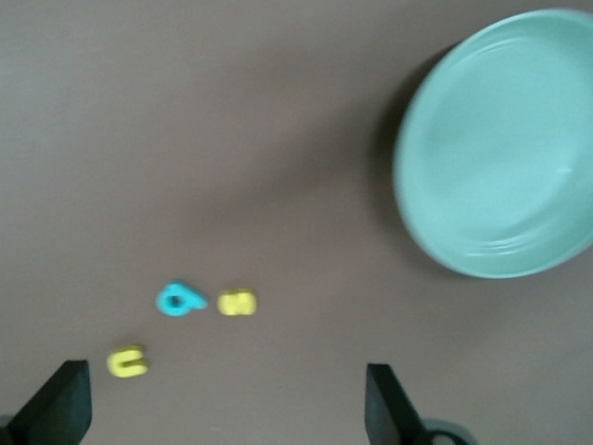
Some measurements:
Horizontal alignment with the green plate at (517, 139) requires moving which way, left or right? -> Right
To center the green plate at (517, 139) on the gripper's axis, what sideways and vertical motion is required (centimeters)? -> 21.0 centimeters to the right, then 8.4 centimeters up
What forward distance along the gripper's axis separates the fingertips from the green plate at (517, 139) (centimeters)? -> 21.0 centimeters
